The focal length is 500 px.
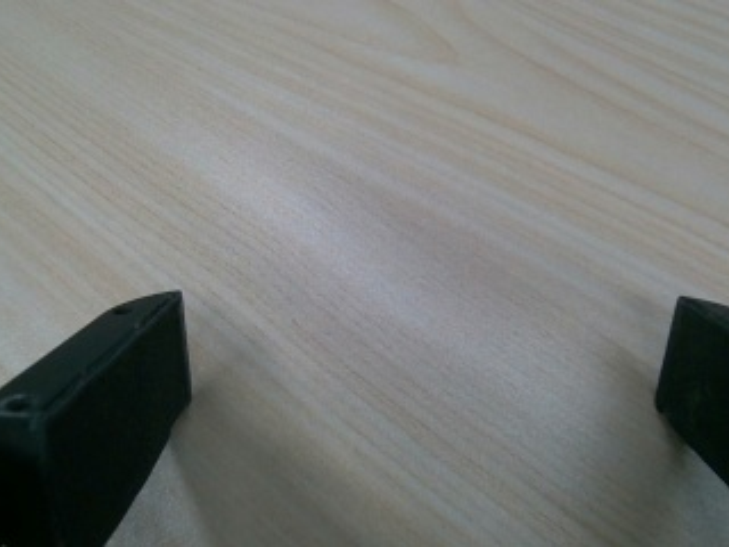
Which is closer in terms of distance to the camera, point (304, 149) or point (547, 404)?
point (547, 404)

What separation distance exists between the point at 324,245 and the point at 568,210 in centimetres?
5.9

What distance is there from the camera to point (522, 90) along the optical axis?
0.445 feet

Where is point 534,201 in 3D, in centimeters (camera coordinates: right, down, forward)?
(4.1, -1.7, 11.9)

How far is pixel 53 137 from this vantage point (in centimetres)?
13.0

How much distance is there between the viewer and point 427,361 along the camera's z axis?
0.101 metres

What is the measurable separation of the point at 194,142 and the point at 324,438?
82mm

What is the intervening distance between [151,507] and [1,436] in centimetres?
5.0

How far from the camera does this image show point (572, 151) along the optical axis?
0.412ft

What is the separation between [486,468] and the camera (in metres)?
0.092

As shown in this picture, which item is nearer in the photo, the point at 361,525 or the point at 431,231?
the point at 361,525

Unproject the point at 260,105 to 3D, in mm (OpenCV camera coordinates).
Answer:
(-28, -45, 134)

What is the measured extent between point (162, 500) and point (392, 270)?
0.209ft

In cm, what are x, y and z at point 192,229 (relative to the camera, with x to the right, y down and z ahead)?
(-4.0, -1.0, 11.7)

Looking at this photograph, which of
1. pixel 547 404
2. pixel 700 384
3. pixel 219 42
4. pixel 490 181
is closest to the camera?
pixel 700 384

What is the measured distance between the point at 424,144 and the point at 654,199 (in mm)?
58

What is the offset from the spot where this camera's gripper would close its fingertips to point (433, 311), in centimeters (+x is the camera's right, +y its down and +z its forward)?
(0.4, 0.2, -0.6)

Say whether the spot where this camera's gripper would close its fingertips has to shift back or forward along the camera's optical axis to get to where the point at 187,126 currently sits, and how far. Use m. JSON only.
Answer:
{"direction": "forward", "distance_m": 0.019}

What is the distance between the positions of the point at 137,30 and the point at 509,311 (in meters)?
0.135

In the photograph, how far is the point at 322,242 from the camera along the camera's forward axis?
0.114m

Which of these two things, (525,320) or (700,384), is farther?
(525,320)

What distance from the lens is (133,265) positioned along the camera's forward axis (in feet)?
0.369

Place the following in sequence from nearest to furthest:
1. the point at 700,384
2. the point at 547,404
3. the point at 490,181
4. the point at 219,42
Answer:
the point at 700,384 → the point at 547,404 → the point at 490,181 → the point at 219,42

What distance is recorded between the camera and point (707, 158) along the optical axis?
0.124 metres

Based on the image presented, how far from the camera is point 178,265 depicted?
0.112 metres

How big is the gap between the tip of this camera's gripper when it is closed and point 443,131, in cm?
4.8

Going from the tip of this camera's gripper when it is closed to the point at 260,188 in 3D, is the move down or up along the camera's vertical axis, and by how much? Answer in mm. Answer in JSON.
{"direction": "up", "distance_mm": 27}
